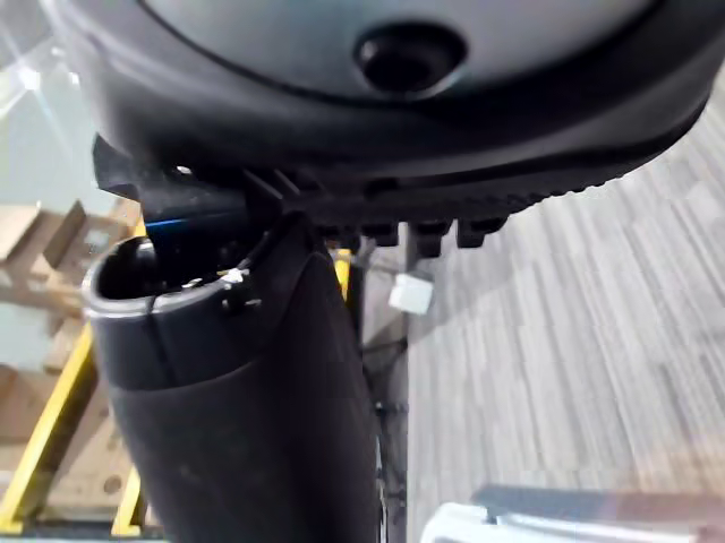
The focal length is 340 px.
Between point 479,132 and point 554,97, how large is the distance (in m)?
0.011

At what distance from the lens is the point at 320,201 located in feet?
0.222

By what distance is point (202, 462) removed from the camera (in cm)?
5.4

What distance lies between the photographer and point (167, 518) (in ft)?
0.190

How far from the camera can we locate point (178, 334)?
0.048 m

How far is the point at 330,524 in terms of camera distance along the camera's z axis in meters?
0.067

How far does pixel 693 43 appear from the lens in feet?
0.146

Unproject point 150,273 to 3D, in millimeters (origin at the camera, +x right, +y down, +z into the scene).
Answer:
(-39, -1, 61)

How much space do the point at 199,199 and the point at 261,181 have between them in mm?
11

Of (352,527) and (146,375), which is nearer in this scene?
(146,375)

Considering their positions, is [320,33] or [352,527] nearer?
[320,33]

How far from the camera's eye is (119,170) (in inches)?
2.37

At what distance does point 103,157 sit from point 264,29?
42 millimetres

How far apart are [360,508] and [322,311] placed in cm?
4.4

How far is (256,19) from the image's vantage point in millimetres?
40

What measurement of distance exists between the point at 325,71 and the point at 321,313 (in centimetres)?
4.0

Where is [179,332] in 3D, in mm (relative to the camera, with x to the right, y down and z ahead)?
(-27, 8, 48)

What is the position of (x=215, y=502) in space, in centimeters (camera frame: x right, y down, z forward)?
(-2.6, 3.8, 5.7)

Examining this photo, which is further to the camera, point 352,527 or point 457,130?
point 352,527

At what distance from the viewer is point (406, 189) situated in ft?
0.217

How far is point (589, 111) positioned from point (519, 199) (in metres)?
0.023
